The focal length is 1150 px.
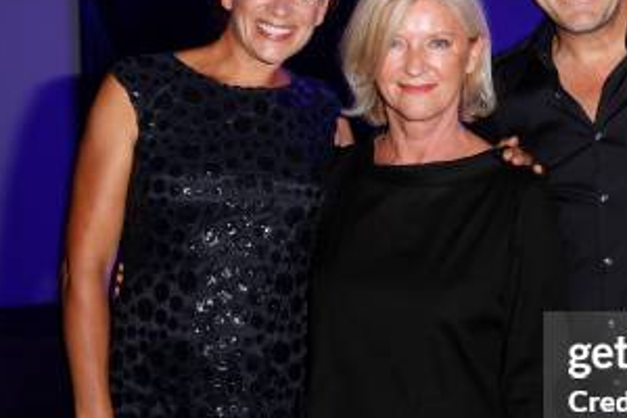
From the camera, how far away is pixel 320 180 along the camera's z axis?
6.51 feet

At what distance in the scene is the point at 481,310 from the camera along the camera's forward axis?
170 centimetres

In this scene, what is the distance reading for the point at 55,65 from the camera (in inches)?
335

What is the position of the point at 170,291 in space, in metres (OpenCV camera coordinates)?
(-0.24, 0.14, 1.95)

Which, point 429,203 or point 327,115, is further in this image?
point 327,115

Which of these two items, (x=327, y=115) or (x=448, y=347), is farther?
(x=327, y=115)

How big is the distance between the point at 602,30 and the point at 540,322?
619 millimetres

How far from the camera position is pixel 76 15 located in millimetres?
8500

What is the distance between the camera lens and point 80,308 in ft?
6.33

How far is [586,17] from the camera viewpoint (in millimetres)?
1994

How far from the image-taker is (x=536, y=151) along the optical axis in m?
2.04

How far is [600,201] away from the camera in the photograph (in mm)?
1972

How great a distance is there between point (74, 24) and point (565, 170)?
6974 mm

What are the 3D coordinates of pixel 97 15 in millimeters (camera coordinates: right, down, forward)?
(-1539, -1384, 8445)

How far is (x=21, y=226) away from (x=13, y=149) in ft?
1.83

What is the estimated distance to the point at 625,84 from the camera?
1.99 meters

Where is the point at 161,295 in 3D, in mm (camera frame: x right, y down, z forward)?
(-252, 146, 1955)

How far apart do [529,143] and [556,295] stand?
411 mm

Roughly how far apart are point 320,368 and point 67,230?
0.51 metres

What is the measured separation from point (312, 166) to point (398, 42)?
0.29 m
